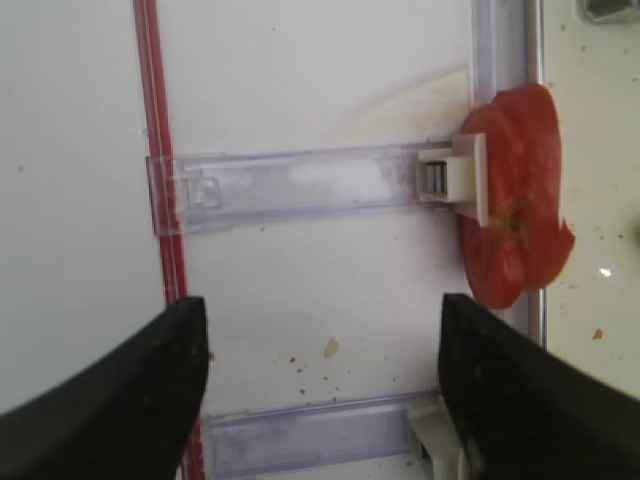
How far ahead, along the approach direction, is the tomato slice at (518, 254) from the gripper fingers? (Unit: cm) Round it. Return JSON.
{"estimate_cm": 9}
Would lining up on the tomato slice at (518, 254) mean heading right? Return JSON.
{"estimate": true}
